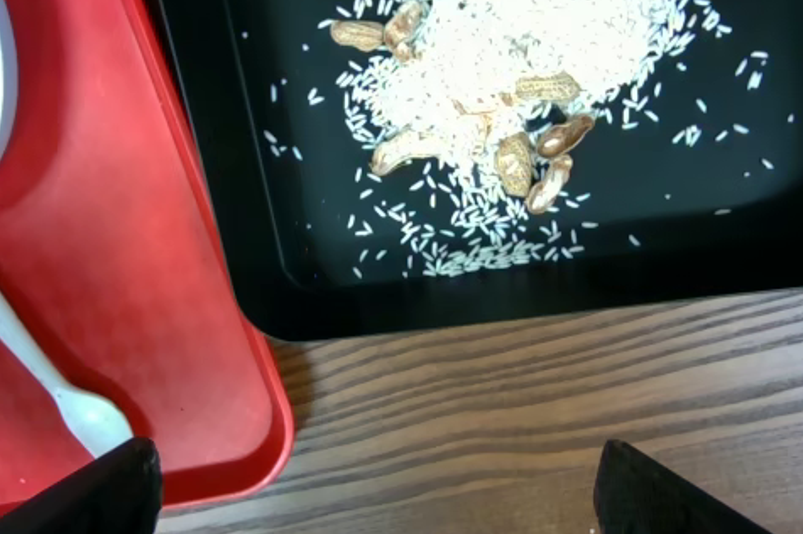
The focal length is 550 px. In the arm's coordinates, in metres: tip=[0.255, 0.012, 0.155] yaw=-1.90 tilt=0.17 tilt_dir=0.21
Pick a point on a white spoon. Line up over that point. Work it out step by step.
White spoon: pixel (95, 418)
Spot straight below the gripper: (410, 243)
Error right in the image ≈ -0.165 m
Error up in the image ≈ -0.100 m
Image right, in the arm's axes = (cos(yaw), sin(yaw)) = (cos(-1.90), sin(-1.90)) = (-0.323, -0.946)
Image up, in the arm's axes = (-sin(yaw), cos(yaw)) = (0.946, -0.323)
Move = error right * image right + error up * image up = -0.165 * (-0.323, -0.946) + (-0.100) * (0.946, -0.323) = (-0.041, 0.188) m
Target = tip + move = (0.255, 0.012) + (-0.041, 0.188) = (0.214, 0.200) m
Distance to move = sqrt((-0.041)^2 + 0.188^2) = 0.192 m
Lined up already (within 0.02 m)? 0.192 >= 0.02, so no
